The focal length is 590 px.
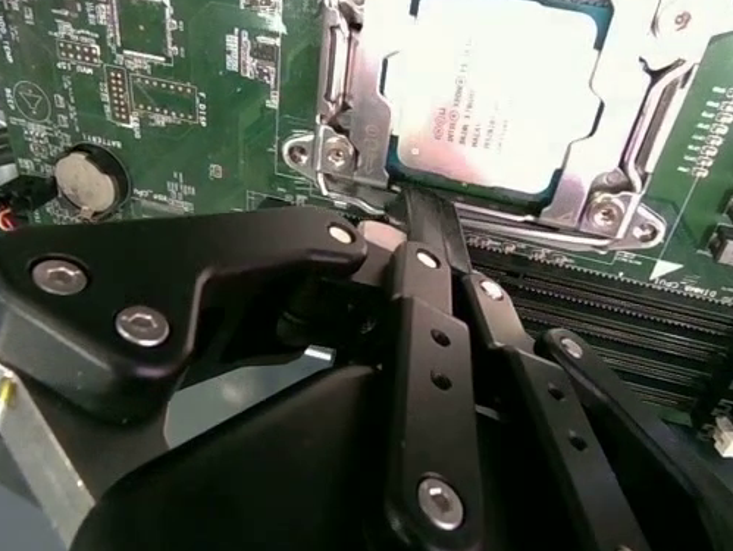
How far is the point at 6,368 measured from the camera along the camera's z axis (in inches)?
2.78

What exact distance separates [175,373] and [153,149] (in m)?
0.119

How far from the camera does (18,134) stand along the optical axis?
0.181m

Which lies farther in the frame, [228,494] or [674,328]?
[674,328]

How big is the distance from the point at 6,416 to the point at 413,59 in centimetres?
10.4

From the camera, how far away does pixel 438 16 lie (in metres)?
0.125

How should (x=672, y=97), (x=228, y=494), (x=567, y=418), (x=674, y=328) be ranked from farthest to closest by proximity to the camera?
(x=674, y=328) → (x=672, y=97) → (x=567, y=418) → (x=228, y=494)

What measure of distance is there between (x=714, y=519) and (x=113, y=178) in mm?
168

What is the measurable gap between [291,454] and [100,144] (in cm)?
14.1

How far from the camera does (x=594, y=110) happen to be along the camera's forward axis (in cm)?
12.9

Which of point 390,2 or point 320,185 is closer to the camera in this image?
point 390,2

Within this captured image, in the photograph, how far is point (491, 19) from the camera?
0.122 m

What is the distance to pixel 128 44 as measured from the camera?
155mm

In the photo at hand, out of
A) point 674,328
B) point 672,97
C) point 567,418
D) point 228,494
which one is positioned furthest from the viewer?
point 674,328

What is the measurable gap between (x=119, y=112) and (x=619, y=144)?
0.443 ft

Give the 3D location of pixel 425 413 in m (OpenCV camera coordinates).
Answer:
(0.007, 0.018, 0.075)

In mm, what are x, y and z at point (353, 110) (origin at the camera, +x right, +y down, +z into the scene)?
(-3, -41, 145)

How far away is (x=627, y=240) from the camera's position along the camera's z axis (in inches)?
5.84

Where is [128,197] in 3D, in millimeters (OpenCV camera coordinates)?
(-75, -24, 183)

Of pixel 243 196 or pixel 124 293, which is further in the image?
pixel 243 196

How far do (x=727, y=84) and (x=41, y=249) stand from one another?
0.446 ft

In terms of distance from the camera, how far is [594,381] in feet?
0.352

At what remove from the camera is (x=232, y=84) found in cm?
15.4
